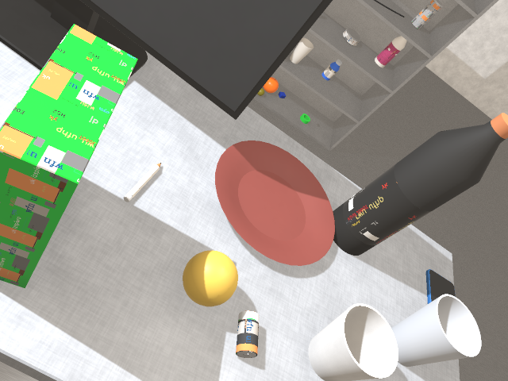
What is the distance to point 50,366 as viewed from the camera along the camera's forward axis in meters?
0.441

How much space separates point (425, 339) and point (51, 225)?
51.9 centimetres

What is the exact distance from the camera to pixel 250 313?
0.566m

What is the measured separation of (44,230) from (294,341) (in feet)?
1.201

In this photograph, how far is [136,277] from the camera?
0.537m

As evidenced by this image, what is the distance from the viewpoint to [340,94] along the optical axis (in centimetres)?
231.3

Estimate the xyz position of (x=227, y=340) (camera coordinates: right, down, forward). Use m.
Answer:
(-0.032, 0.183, 0.558)

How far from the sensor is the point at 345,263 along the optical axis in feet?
2.457

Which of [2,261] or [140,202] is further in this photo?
[140,202]

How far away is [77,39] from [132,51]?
1.107 ft

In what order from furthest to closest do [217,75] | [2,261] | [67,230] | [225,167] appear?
[225,167] > [217,75] > [67,230] > [2,261]

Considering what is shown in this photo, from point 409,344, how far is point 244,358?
0.862 ft

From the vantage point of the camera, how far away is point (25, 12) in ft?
2.124

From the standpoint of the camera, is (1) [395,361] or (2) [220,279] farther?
(1) [395,361]

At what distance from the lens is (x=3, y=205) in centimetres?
35.8

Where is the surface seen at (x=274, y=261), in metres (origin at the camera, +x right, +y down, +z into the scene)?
(0.030, 0.104, 0.667)

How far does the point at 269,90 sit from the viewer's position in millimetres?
2337
